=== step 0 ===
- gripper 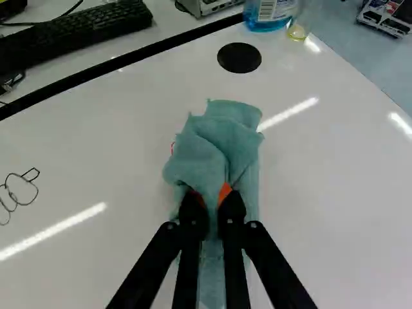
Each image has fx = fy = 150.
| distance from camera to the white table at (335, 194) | 22 centimetres. |
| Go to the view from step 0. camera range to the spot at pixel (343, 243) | 20 centimetres. |
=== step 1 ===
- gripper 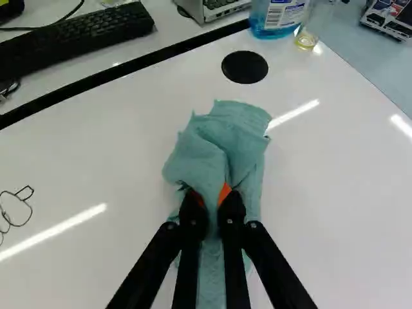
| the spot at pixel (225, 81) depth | 29 centimetres. |
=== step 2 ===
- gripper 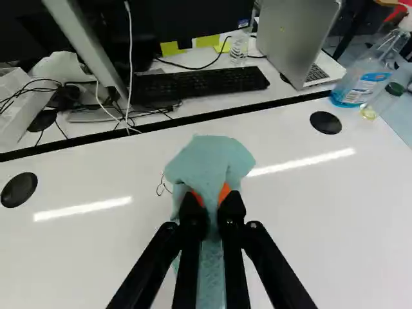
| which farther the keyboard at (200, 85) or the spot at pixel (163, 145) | The keyboard at (200, 85). |
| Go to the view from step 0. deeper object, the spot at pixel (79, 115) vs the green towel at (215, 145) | The spot at pixel (79, 115). |
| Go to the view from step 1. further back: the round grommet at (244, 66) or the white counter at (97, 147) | The round grommet. |
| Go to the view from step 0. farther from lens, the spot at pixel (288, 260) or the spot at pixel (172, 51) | The spot at pixel (172, 51). |
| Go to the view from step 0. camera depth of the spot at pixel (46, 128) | 26 centimetres. |
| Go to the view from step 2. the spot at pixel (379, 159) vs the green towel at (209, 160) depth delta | 25 centimetres. |
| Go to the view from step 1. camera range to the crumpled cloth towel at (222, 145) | 16 centimetres. |
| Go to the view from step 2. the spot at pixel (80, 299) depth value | 25 centimetres. |
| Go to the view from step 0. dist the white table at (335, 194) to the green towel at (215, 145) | 19 centimetres. |
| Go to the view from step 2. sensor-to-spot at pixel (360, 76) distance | 40 centimetres. |
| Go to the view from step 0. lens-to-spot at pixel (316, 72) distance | 30 centimetres. |
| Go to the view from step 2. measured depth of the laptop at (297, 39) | 45 centimetres. |
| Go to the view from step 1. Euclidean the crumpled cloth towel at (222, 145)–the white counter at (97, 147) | 21 centimetres. |
